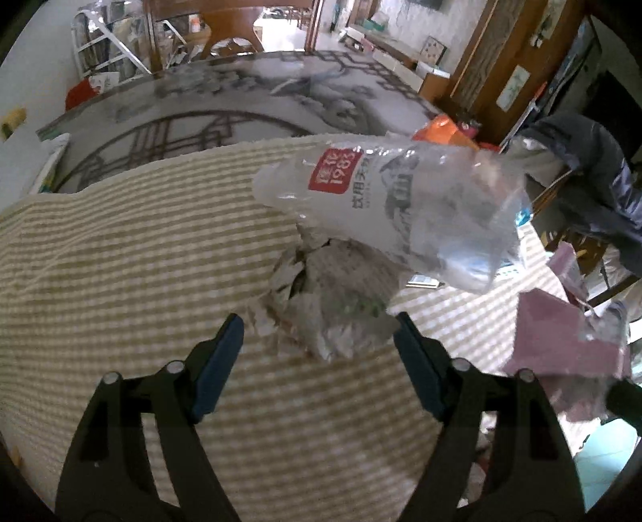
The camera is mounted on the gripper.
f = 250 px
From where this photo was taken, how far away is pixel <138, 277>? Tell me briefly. Depth: 5.8 inches.
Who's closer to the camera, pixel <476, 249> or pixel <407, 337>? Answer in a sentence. Pixel <476, 249> is nearer.
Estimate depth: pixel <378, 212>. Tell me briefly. 3.5 inches or so.
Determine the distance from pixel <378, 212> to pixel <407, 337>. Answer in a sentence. I get 2.1 inches.
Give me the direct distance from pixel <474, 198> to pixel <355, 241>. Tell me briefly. About 2.3 inches.
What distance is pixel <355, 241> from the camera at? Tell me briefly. 4.5 inches, roughly.
